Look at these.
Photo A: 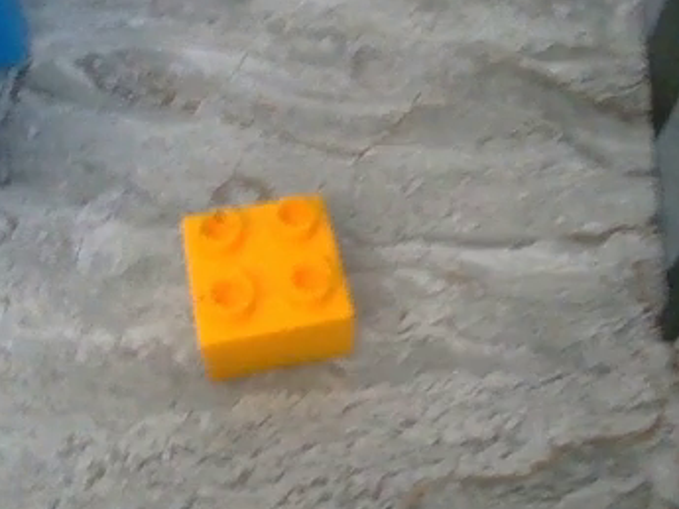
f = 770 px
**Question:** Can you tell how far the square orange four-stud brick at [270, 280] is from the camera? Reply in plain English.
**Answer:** It's roughly 15.9 centimetres from the lens.

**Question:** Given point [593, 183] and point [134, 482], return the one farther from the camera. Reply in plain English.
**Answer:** point [593, 183]

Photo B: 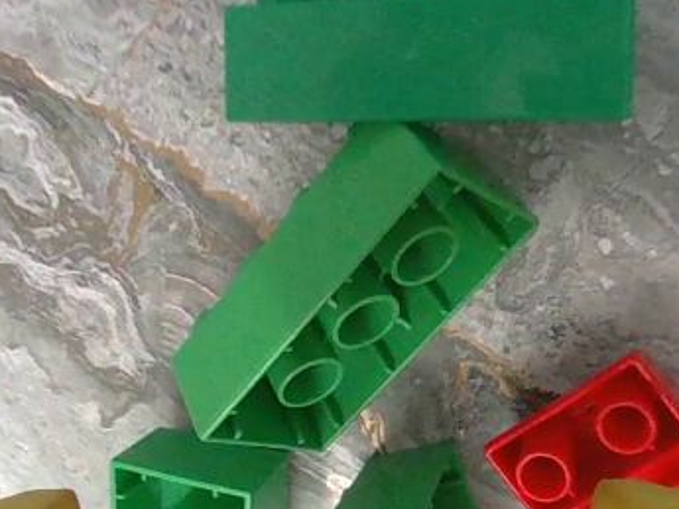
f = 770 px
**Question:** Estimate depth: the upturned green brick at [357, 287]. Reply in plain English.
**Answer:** Roughly 13.1 centimetres.

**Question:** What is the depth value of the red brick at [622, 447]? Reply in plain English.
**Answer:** Looks like 12.4 centimetres.

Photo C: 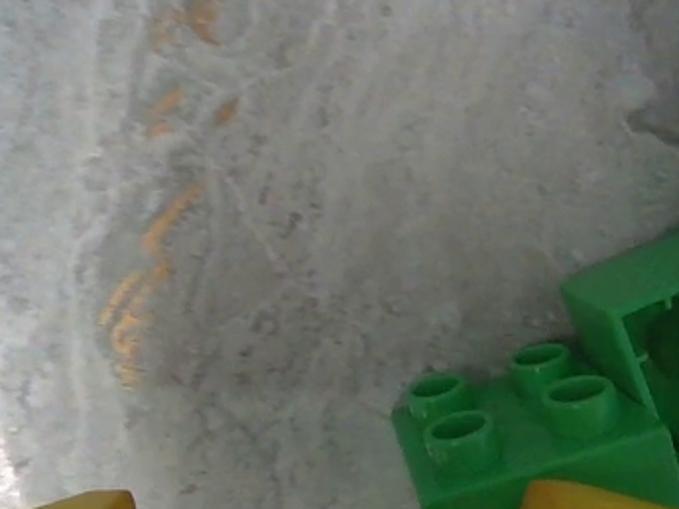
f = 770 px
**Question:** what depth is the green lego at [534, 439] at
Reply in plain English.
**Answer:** The depth is 10.0 centimetres.

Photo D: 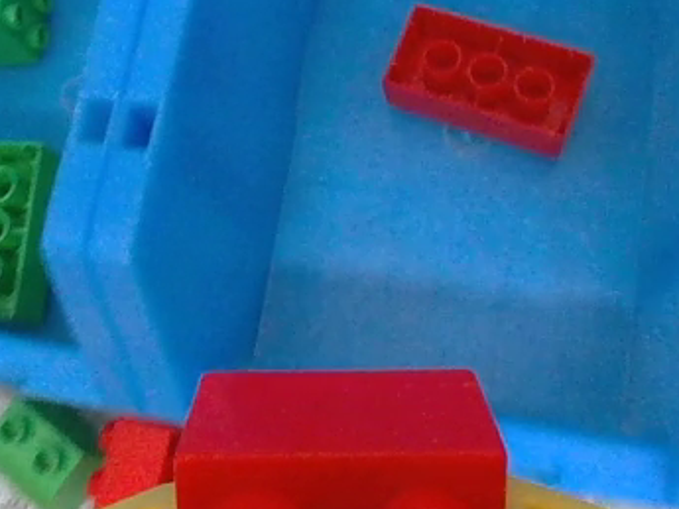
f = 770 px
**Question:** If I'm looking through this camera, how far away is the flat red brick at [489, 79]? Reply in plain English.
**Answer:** 26.2 centimetres, roughly.

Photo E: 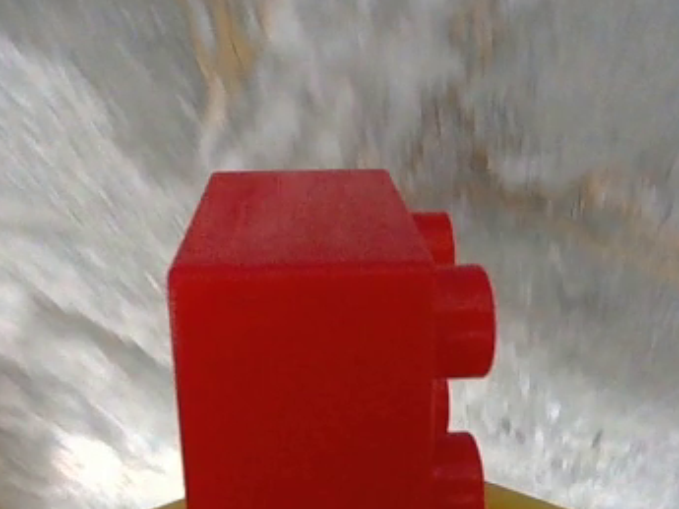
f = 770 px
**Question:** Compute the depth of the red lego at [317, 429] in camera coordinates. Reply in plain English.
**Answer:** The depth is 6.0 centimetres.

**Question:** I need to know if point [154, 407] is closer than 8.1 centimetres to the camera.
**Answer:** no

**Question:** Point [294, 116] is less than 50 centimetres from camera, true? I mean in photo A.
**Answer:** yes

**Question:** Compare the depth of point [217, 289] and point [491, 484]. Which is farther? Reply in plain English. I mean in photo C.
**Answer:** The more distant is point [217, 289].

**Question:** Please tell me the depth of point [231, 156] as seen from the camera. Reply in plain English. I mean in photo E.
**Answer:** It's 15.9 centimetres away.

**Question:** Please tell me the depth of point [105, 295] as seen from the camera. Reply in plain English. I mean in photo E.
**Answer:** Point [105, 295] sits about 17.0 centimetres away.

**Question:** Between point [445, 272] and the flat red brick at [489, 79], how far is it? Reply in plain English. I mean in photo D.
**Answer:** 6.8 centimetres

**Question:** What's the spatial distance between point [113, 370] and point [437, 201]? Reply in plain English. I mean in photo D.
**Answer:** About 12.8 centimetres apart.

